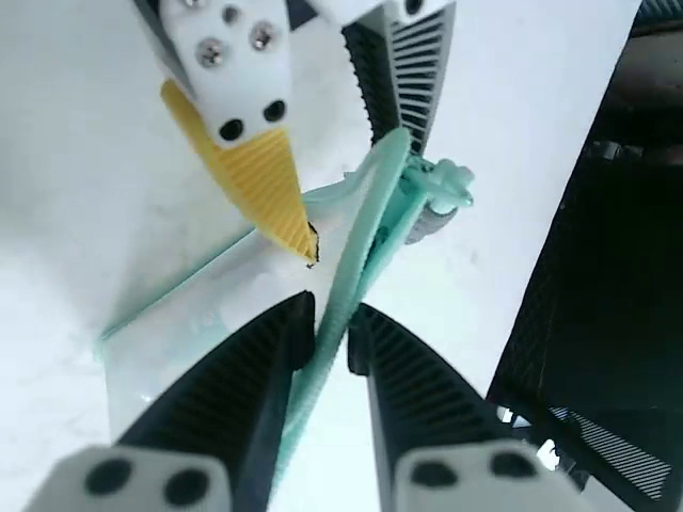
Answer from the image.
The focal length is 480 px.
Between the spot at pixel <185, 171> and the spot at pixel <504, 179>, how much farther out is the latter?
[A] 4.7 cm
[B] 19.6 cm
[C] 12.2 cm
[D] 7.5 cm
[C]
Let me know the depth of the spot at pixel <59, 92>.
[A] 43.7 cm
[B] 10.4 cm
[C] 21.3 cm
[D] 89.8 cm
[C]
depth from camera for the spot at pixel <52, 413>
[A] 55.5 cm
[B] 26.5 cm
[B]
